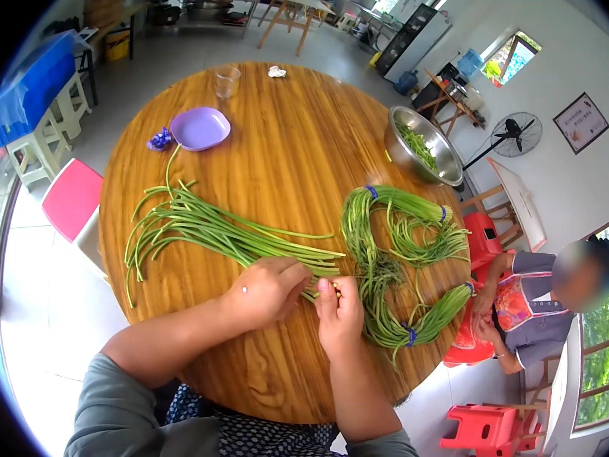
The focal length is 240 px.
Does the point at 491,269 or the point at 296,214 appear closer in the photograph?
the point at 296,214

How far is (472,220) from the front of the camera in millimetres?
1100

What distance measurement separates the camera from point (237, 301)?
0.281 metres

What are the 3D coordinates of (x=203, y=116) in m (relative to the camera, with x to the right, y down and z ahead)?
(-0.242, -0.261, 0.472)

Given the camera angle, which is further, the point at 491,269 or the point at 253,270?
the point at 491,269

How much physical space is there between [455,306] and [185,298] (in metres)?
0.599

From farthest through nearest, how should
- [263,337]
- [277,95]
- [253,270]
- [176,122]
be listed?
1. [277,95]
2. [176,122]
3. [263,337]
4. [253,270]

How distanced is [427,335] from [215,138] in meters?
0.646

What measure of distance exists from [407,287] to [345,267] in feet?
0.542

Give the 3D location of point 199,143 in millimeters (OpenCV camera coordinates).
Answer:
(-227, -182, 444)

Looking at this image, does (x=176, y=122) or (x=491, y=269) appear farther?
(x=491, y=269)

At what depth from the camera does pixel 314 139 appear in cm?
59.4

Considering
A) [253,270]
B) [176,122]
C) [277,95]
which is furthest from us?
[277,95]

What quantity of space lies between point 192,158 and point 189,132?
0.071 m

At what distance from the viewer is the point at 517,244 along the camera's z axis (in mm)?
1336

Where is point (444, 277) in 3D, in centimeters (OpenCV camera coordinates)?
(38.6, 13.6, 55.9)

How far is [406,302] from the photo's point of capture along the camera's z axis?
47.1 centimetres

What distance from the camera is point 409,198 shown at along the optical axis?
1.874ft

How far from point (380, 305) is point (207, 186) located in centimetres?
40.0

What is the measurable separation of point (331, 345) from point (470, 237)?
117.7 centimetres

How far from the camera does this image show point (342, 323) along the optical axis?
0.962 ft

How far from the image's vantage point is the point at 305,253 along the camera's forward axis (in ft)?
1.402

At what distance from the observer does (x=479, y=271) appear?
1.570 m
